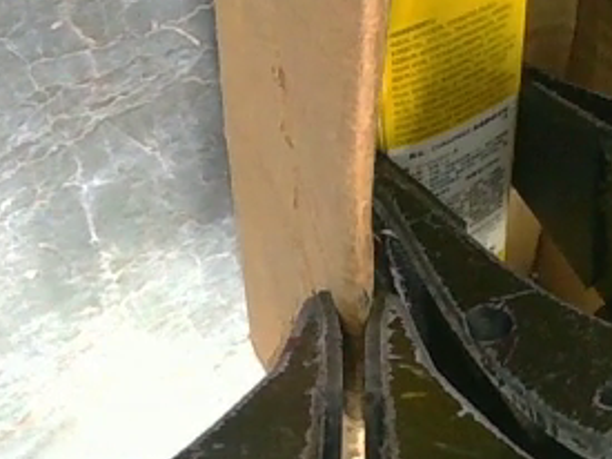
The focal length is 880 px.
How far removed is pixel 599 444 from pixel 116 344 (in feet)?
0.764

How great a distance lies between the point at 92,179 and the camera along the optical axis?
286 millimetres

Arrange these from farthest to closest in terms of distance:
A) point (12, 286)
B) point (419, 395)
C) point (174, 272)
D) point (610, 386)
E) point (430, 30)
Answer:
point (174, 272), point (12, 286), point (430, 30), point (610, 386), point (419, 395)

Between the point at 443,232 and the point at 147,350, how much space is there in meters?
0.191

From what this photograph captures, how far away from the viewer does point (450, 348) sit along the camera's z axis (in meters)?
0.149

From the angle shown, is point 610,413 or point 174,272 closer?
point 610,413

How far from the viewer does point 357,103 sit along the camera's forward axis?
0.117 metres

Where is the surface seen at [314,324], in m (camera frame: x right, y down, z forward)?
(0.001, 0.014, 0.126)

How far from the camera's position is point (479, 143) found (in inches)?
7.65

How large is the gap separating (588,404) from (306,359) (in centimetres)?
4.2

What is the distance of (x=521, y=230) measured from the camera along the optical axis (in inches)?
10.55

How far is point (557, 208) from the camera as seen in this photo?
0.675ft

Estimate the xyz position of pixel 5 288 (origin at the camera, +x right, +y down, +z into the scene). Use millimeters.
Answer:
(-97, 19, 290)

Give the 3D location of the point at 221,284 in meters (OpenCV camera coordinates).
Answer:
(-0.031, 0.020, 0.332)

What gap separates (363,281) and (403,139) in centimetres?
5.7

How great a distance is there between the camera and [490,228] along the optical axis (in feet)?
0.712

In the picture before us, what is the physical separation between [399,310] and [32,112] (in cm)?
17.1

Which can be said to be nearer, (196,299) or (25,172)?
(25,172)

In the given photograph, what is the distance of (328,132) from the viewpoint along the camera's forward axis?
0.437 feet

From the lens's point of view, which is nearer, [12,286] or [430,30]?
[430,30]

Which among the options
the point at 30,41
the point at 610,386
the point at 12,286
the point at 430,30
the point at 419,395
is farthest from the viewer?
the point at 12,286

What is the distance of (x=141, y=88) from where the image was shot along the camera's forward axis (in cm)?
28.0
